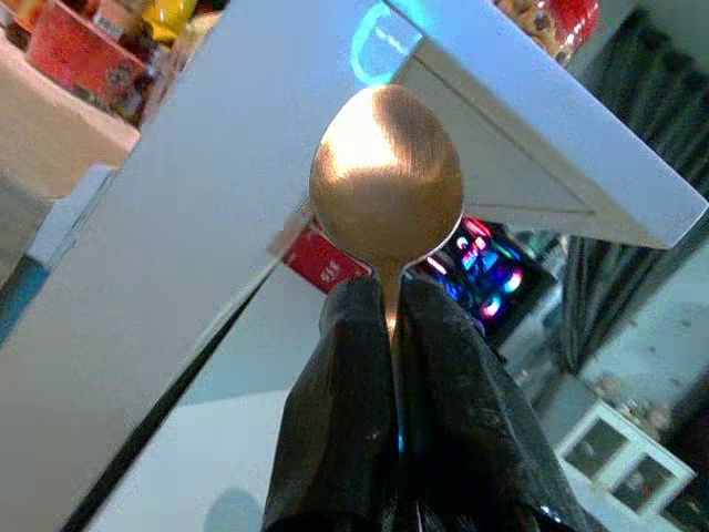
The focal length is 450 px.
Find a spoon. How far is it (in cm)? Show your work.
Position in the image: (384, 188)
Edges: (334, 242), (459, 168)
Apparent span = √((459 − 334)² + (242 − 168)²) = 145 px
True span ≈ 3.8 cm
Distance from the camera = focal length × true span ÷ apparent span = 450 × 3.8 ÷ 145 = 11.8 cm
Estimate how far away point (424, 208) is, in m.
0.113
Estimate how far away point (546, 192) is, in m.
0.353
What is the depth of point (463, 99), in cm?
30.1
